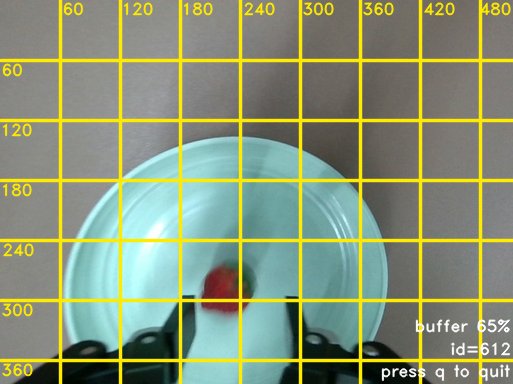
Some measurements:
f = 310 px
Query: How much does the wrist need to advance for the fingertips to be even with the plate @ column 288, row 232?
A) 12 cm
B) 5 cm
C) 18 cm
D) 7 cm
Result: B) 5 cm
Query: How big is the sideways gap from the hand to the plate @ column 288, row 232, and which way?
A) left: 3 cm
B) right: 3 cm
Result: B) right: 3 cm
